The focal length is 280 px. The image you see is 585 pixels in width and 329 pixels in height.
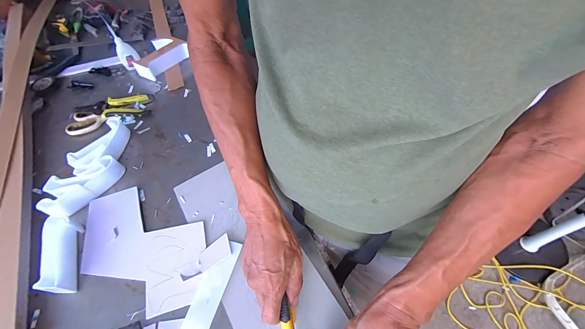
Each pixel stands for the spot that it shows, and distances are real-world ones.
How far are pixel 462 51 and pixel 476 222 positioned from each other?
190 millimetres

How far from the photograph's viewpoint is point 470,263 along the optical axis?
0.281 m

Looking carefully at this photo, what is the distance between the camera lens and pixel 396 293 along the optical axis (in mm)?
297

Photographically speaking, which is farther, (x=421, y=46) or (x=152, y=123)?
(x=152, y=123)

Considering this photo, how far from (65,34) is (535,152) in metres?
1.151

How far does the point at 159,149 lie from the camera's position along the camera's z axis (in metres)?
0.573

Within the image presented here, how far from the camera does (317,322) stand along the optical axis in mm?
376

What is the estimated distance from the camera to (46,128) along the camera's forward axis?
63.2 cm

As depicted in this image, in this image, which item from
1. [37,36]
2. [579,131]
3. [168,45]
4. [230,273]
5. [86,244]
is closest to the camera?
[579,131]

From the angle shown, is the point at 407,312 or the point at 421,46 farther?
the point at 407,312

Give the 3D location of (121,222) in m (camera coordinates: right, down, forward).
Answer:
(-0.296, 0.101, 0.483)

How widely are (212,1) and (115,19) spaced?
796 millimetres

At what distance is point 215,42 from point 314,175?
0.689ft

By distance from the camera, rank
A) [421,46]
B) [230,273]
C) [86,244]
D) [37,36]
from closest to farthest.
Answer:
[421,46]
[230,273]
[86,244]
[37,36]

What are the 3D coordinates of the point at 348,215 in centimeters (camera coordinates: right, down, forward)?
(6.2, 5.6, 30.9)

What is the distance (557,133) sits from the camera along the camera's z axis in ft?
0.793

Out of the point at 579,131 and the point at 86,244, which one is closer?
the point at 579,131

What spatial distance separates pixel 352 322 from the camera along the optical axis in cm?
31.5

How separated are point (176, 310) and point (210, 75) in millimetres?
331

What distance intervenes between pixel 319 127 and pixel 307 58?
6.3 cm

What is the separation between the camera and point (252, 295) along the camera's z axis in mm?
405

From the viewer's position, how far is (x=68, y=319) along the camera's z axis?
412 mm

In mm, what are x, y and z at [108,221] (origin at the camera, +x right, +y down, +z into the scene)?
(-320, 99, 485)
